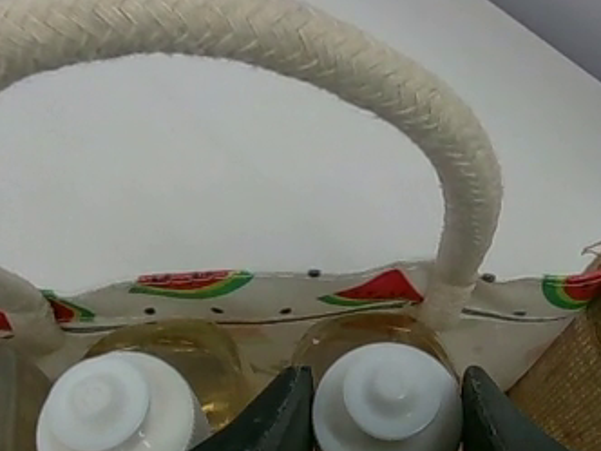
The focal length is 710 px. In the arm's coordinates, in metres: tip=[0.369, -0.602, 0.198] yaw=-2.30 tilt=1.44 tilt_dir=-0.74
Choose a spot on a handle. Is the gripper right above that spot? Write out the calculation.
Handle: pixel (98, 17)
Where the gripper would land: (382, 385)
Offset right in the image: about -0.035 m
Offset up in the image: about 0.001 m
Image right, in the arm's axes = (cos(yaw), sin(yaw)) = (cos(-2.30), sin(-2.30)) = (-0.666, -0.746)
Image up, in the arm's axes = (-sin(yaw), cos(yaw)) = (0.746, -0.666)
Move = offset right * image right + offset up * image up = -0.035 * (-0.666, -0.746) + 0.001 * (0.746, -0.666) = (0.024, 0.025) m
Target = tip + move = (0.369, -0.602) + (0.024, 0.025) = (0.393, -0.577) m
Distance to move = sqrt(0.024^2 + 0.025^2) = 0.035 m
Lined up (within 0.02 m)? 0.035 >= 0.02, so no
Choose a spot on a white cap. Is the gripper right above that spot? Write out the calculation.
White cap: pixel (388, 406)
Where the gripper would land: (382, 385)
Offset right in the image: about -0.001 m
Offset up in the image: about -0.011 m
Image right, in the arm's axes = (cos(yaw), sin(yaw)) = (cos(-2.30), sin(-2.30)) = (-0.666, -0.746)
Image up, in the arm's axes = (-sin(yaw), cos(yaw)) = (0.746, -0.666)
Move = offset right * image right + offset up * image up = -0.001 * (-0.666, -0.746) + (-0.011) * (0.746, -0.666) = (-0.008, 0.008) m
Target = tip + move = (0.369, -0.602) + (-0.008, 0.008) = (0.361, -0.594) m
Distance to move = sqrt((-0.008)^2 + 0.008^2) = 0.011 m
Lined up (within 0.02 m)? 0.011 < 0.02, so yes
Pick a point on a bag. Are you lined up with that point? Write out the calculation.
Bag: pixel (569, 343)
Where the gripper would land: (382, 385)
Offset right in the image: about 0.061 m
Offset up in the image: about 0.043 m
Image right, in the arm's axes = (cos(yaw), sin(yaw)) = (cos(-2.30), sin(-2.30)) = (-0.666, -0.746)
Image up, in the arm's axes = (-sin(yaw), cos(yaw)) = (0.746, -0.666)
Move = offset right * image right + offset up * image up = 0.061 * (-0.666, -0.746) + 0.043 * (0.746, -0.666) = (-0.009, -0.074) m
Target = tip + move = (0.369, -0.602) + (-0.009, -0.074) = (0.360, -0.676) m
Distance to move = sqrt((-0.009)^2 + (-0.074)^2) = 0.075 m
Lined up (within 0.02 m)? 0.075 >= 0.02, so no
